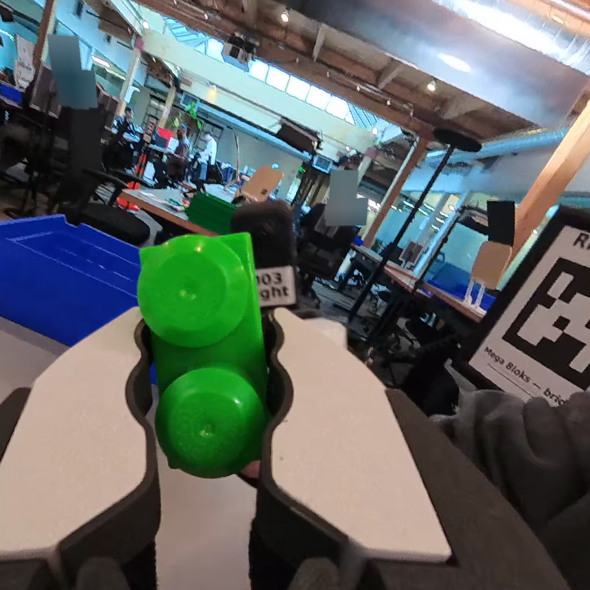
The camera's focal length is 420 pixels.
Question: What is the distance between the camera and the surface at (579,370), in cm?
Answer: 68.5 cm

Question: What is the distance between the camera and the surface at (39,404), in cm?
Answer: 7.7 cm

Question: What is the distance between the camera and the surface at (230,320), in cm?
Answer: 10.3 cm

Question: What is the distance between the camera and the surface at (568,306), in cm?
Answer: 72.3 cm

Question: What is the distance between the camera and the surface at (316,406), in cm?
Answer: 8.8 cm

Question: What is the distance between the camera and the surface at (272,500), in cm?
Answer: 6.7 cm

